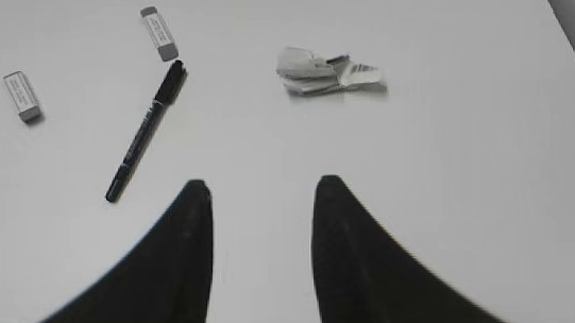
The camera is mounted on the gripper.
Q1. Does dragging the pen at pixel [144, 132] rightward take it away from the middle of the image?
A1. no

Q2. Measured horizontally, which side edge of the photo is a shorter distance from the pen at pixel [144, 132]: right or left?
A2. left

